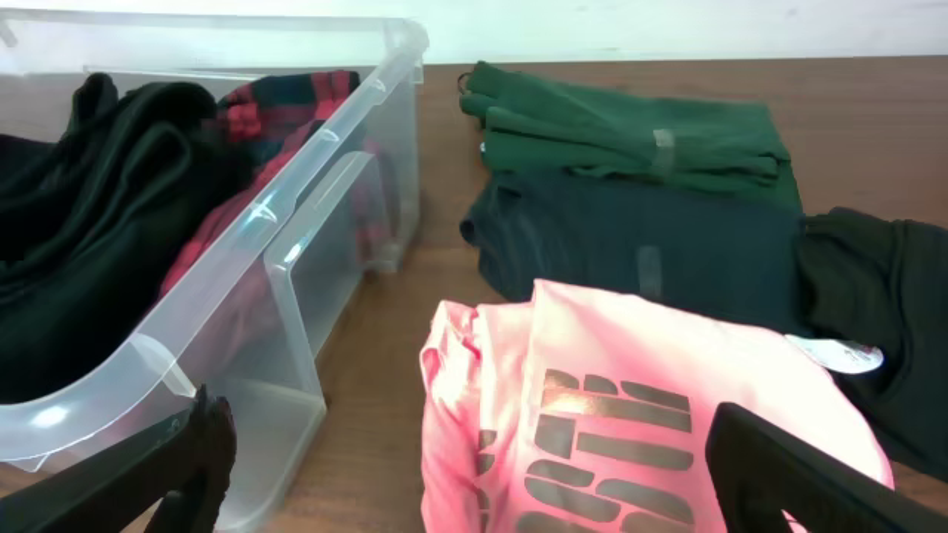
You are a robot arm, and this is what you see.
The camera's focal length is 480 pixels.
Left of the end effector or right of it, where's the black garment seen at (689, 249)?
right
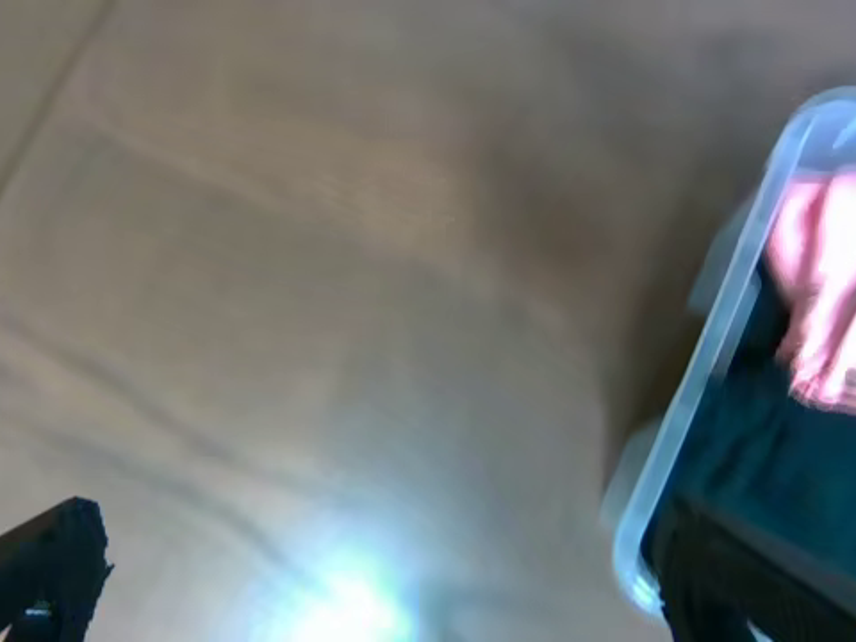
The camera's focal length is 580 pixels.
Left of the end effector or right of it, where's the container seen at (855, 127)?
right
